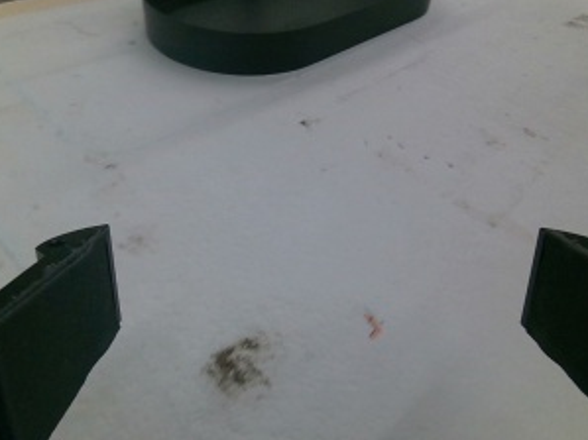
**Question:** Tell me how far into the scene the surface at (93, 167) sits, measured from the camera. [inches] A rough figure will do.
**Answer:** ~9 inches

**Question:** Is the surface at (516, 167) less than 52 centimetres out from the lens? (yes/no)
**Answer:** Yes

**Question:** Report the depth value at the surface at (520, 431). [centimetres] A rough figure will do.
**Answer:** ~15 centimetres

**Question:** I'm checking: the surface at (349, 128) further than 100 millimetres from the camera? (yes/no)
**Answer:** Yes

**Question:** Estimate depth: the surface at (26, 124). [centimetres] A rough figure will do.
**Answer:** ~24 centimetres

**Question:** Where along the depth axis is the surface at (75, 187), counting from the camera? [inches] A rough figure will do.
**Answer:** ~8 inches

